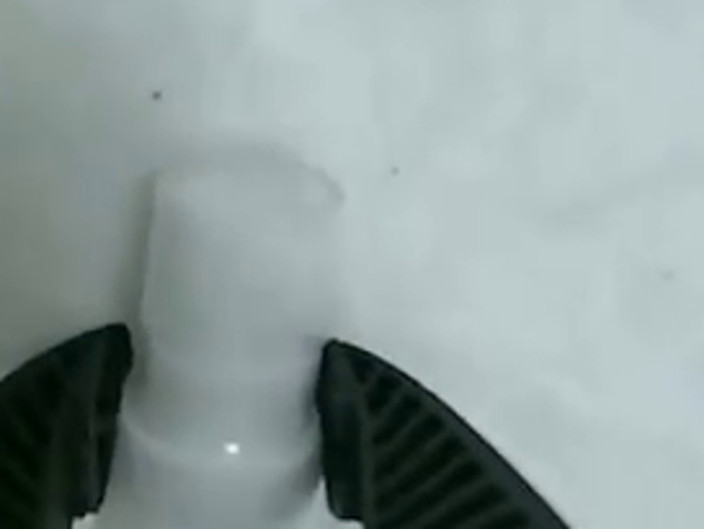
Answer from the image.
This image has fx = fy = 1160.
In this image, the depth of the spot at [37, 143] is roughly 14.2 centimetres.
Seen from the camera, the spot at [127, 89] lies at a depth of 14.1 centimetres.
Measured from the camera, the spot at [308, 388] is 14.2 centimetres away.
